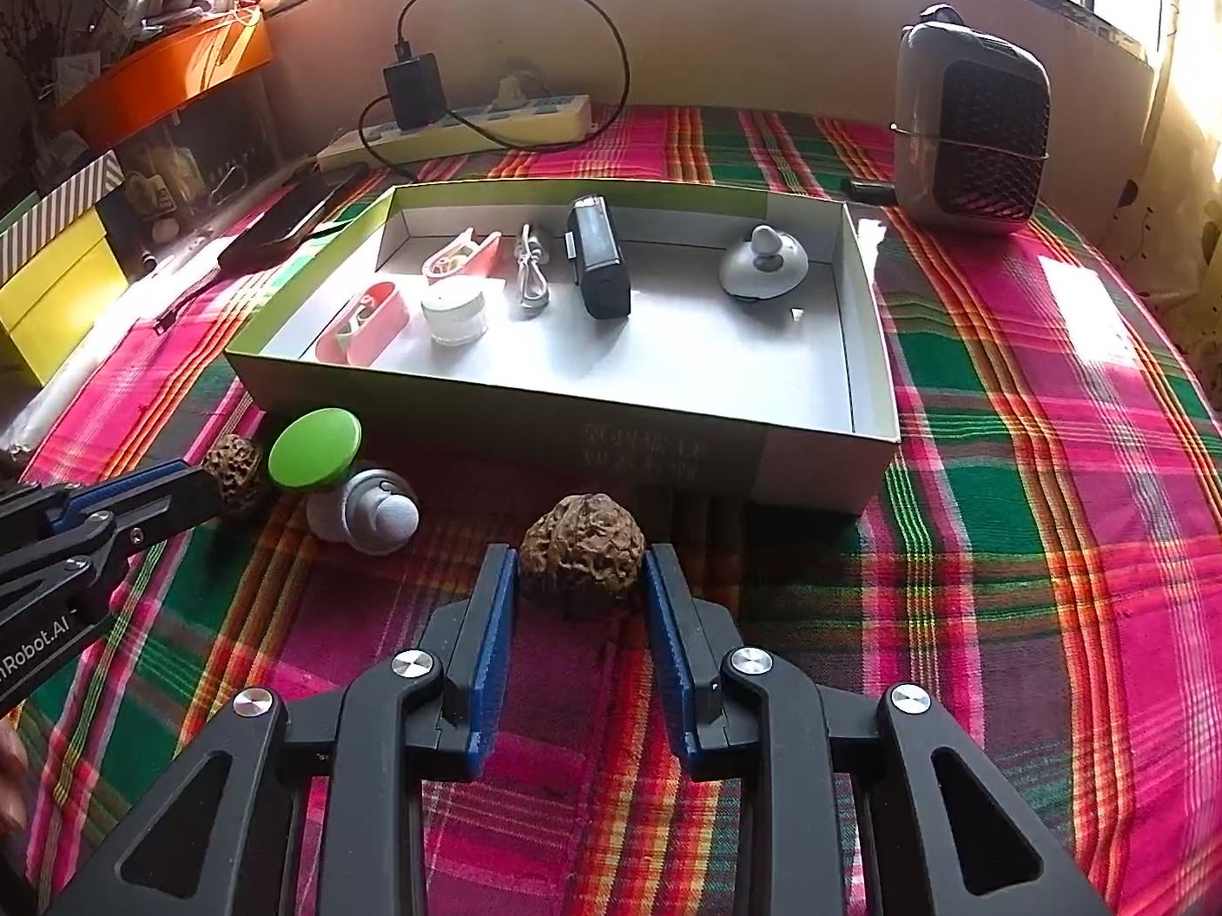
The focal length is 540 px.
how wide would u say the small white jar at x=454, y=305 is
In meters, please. 0.025 m
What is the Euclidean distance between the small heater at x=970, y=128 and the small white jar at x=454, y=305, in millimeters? 298 mm
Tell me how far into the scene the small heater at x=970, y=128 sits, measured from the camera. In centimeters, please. 20.4 cm
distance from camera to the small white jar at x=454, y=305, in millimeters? 208 mm
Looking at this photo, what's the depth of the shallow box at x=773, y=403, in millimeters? 181 mm
